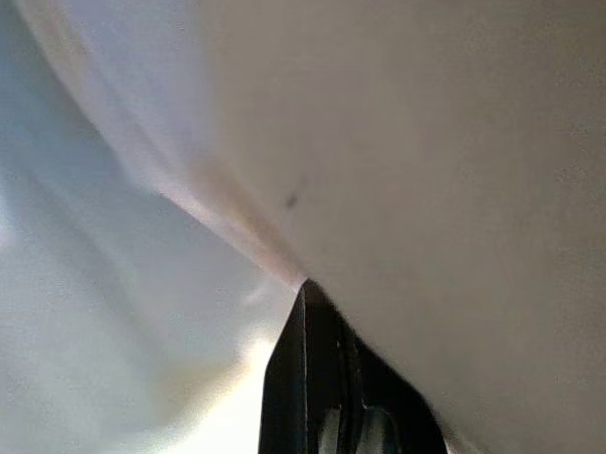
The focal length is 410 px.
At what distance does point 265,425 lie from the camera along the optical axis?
6.3 centimetres

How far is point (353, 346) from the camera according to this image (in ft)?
0.25

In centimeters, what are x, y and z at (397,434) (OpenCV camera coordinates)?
(1.5, 3.3, 6.5)

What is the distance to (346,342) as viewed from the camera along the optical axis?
7.6cm

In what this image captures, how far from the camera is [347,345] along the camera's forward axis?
0.07 metres

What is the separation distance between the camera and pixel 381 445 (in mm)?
68

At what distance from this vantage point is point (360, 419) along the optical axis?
0.07 meters

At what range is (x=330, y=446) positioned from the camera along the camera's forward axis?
7.1cm

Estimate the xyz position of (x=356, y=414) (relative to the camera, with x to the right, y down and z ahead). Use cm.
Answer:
(0.9, 3.2, 6.9)

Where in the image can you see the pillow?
[428, 140]

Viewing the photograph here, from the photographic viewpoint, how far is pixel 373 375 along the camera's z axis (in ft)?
0.23
